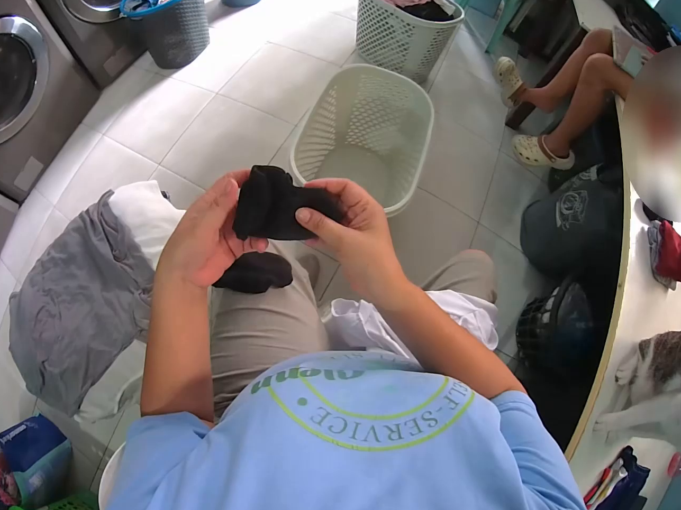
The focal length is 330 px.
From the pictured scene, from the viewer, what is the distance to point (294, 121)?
47.04 inches

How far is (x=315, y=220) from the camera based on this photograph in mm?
319

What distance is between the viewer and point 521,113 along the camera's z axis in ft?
3.94

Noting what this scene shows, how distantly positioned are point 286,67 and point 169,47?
521mm

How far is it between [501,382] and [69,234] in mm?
853

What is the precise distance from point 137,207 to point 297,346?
0.44 metres

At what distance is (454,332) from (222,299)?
36.5 cm

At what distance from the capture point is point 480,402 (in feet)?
0.87

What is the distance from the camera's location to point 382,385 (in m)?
0.28

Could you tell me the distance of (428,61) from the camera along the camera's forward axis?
110.3 cm

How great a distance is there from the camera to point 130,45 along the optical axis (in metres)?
1.02

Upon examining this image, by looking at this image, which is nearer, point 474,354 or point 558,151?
point 474,354

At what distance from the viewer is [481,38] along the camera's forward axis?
4.752ft

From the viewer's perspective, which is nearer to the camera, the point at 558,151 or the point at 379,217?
the point at 379,217

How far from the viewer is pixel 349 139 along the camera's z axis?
1.09m

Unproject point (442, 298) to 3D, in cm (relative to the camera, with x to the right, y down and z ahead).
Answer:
(17.4, 7.4, 52.9)

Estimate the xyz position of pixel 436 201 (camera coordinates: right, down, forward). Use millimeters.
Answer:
(373, -204, 1208)

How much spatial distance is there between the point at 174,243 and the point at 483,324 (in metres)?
0.49

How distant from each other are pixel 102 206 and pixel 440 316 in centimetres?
69.3

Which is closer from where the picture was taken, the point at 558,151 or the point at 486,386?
the point at 486,386

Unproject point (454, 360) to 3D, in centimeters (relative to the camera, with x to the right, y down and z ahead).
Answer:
(12.5, 11.4, 32.5)
